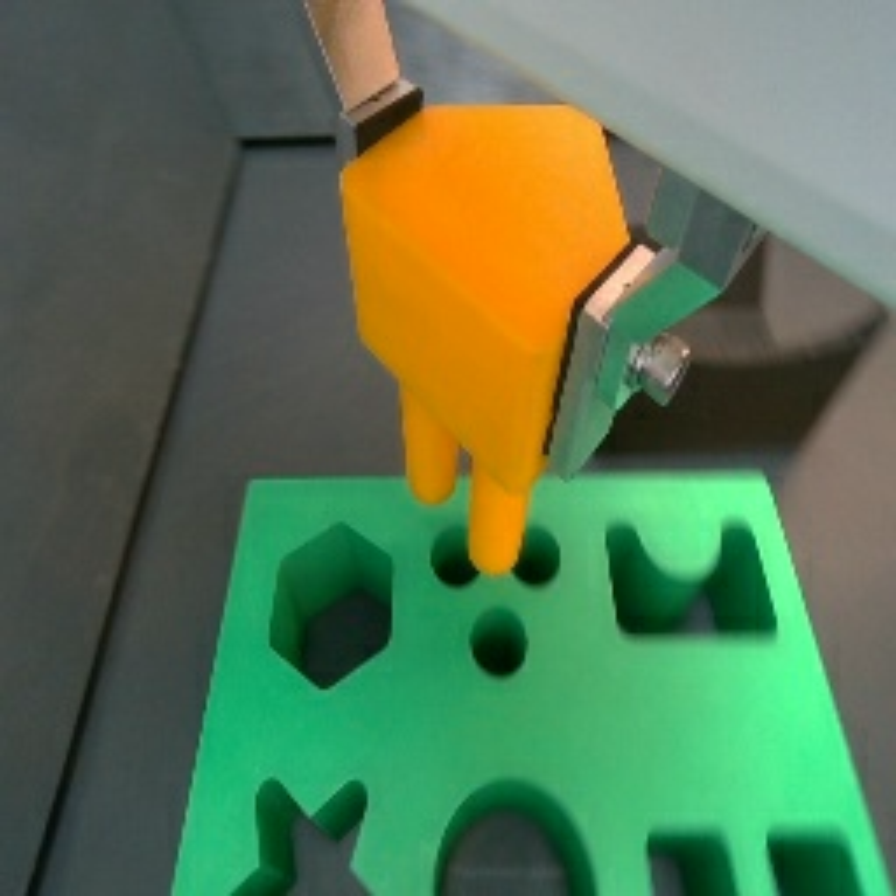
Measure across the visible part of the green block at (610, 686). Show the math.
Physical size: about 23.1 cm
Edge pixels: (211, 686), (827, 686)
Size in the image = 827 - 211 = 616 px
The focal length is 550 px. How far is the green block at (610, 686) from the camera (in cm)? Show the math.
Depth = focal length * physical size / size in the image = 550 * 23.1 / 616 = 20.6 cm
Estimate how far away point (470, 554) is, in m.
0.194
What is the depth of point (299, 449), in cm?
31.6
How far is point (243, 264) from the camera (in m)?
0.385
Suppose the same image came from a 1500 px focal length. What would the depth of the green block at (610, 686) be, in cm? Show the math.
Depth = focal length * physical size / size in the image = 1500 * 23.1 / 616 = 56.2 cm
